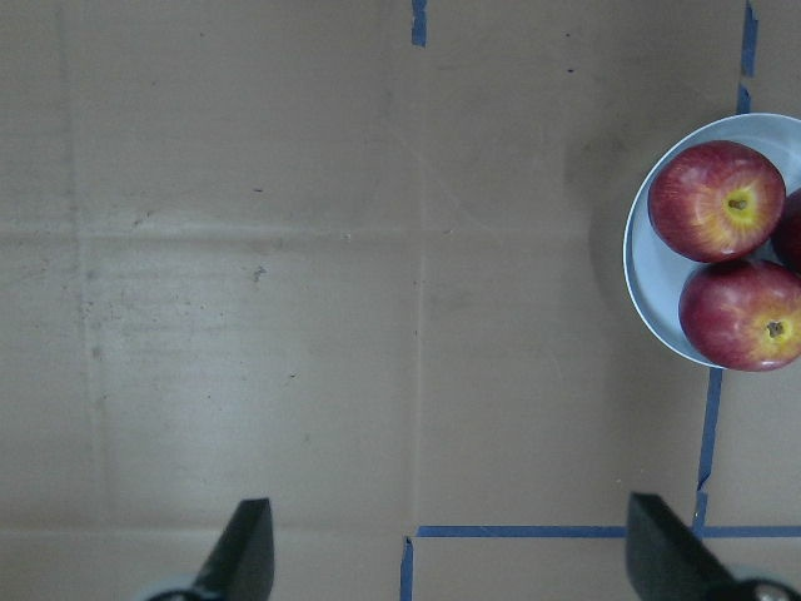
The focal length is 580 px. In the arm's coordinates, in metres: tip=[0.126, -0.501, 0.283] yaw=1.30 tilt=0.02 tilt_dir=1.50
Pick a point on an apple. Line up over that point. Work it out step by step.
Apple: at (716, 199)
Going straight down, the gripper lands at: (414, 341)
Error right in the picture ≈ 0.187 m
Error up in the picture ≈ 0.097 m
Picture right, in the arm's axes = (cos(yaw), sin(yaw)) = (cos(1.30), sin(1.30)) = (0.267, 0.964)
Picture up, in the arm's axes = (-sin(yaw), cos(yaw)) = (-0.964, 0.267)
Move = error right · picture right + error up · picture up = 0.187 · (0.267, 0.964) + 0.097 · (-0.964, 0.267) = (-0.044, 0.206) m
Target = tip + move = (0.126, -0.501) + (-0.044, 0.206) = (0.082, -0.295) m
Length of the move = √((-0.044)² + 0.206²) = 0.211 m
Already lined up (within 0.02 m)? 0.211 ≥ 0.02, so no
